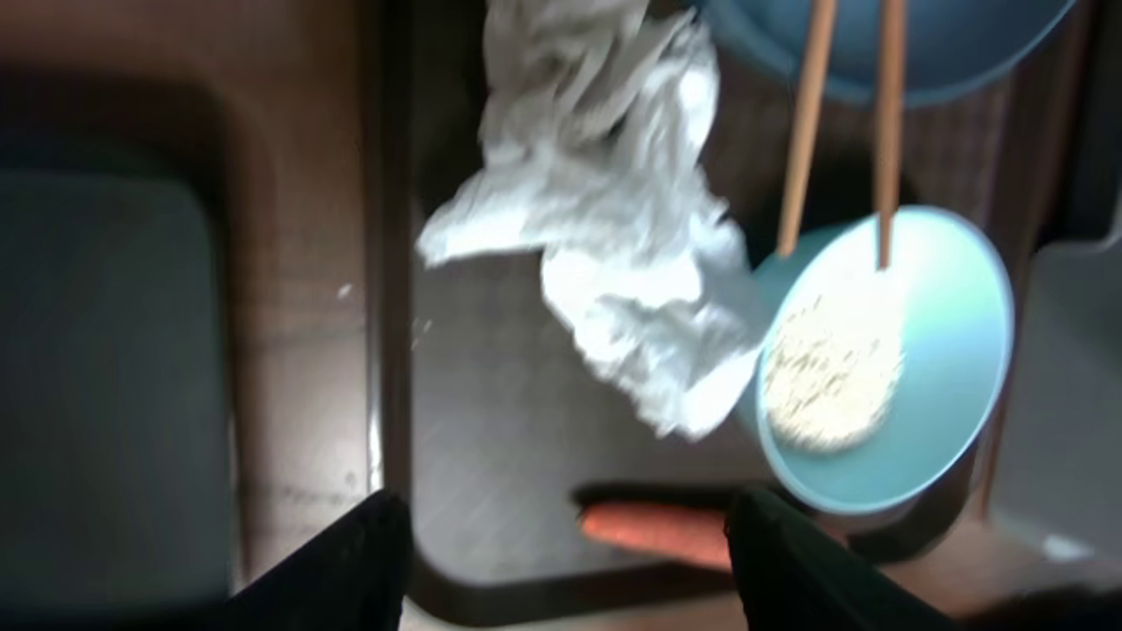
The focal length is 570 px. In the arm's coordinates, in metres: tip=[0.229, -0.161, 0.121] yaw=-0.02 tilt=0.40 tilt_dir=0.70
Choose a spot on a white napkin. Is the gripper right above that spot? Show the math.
White napkin: at (586, 193)
Spot straight below the gripper: (458, 341)
Offset right in the picture ≈ 0.035 m
Offset up in the picture ≈ 0.055 m
Picture right, in the arm's axes = (cos(yaw), sin(yaw)) = (cos(-0.02), sin(-0.02)) = (1.000, -0.020)
Picture up, in the arm's axes = (-sin(yaw), cos(yaw)) = (0.020, 1.000)
Move = offset right * picture right + offset up * picture up = 0.035 * (1.000, -0.020) + 0.055 * (0.020, 1.000) = (0.036, 0.054) m
Target = tip + move = (0.229, -0.161) + (0.036, 0.054) = (0.265, -0.107) m
Distance to move = sqrt(0.036^2 + 0.054^2) = 0.065 m
Lined up (within 0.02 m)? 0.065 >= 0.02, so no
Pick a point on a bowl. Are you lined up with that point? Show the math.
Bowl: at (949, 277)
Spot straight below the gripper: (458, 341)
Offset right in the picture ≈ 0.195 m
Offset up in the picture ≈ 0.025 m
Picture right, in the arm's axes = (cos(yaw), sin(yaw)) = (cos(-0.02), sin(-0.02)) = (1.000, -0.020)
Picture up, in the arm's axes = (-sin(yaw), cos(yaw)) = (0.020, 1.000)
Move = offset right * picture right + offset up * picture up = 0.195 * (1.000, -0.020) + 0.025 * (0.020, 1.000) = (0.196, 0.021) m
Target = tip + move = (0.229, -0.161) + (0.196, 0.021) = (0.425, -0.140) m
Distance to move = sqrt(0.196^2 + 0.021^2) = 0.197 m
Lined up (within 0.02 m)? 0.197 >= 0.02, so no
